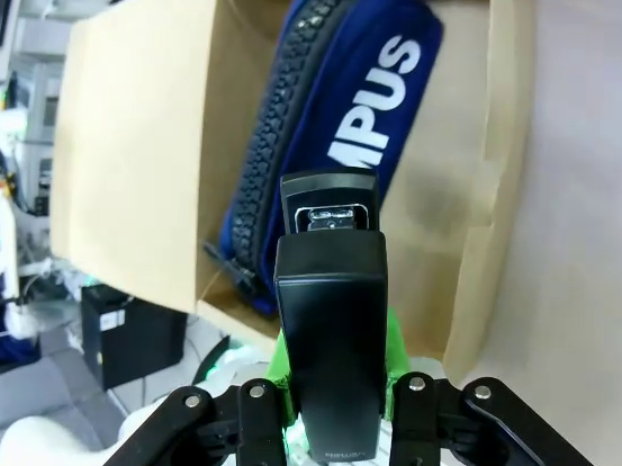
(1) Please determine how far apart the surface at column 390, row 266 and the stapler at column 331, row 295 are. Use centimeters. Round it.
Solution: Roughly 19 centimeters.
(2) how far away is the surface at column 522, row 182 from the surface at column 452, row 417
Use centimeters. Round it.
Solution: Roughly 17 centimeters.
(3) How far away from the viewer does the surface at column 544, row 149 sit (centimeters)? Round it.
Solution: Roughly 21 centimeters.
(4) Could you estimate how far the stapler at column 331, row 295 is from the camera (centimeters)? Round it.
Solution: Roughly 10 centimeters.
(5) Of the surface at column 115, row 323 and the surface at column 452, row 417, which lies nearer to the camera?
Solution: The surface at column 452, row 417.
(6) Please determine how far apart the surface at column 544, row 149 and the surface at column 552, row 216 are. Use centimeters. Round it.
Solution: Roughly 4 centimeters.
(7) Find how much deeper the surface at column 390, row 266 is than the surface at column 522, row 182 in this image. Use centimeters. Round it.
Solution: Roughly 6 centimeters.
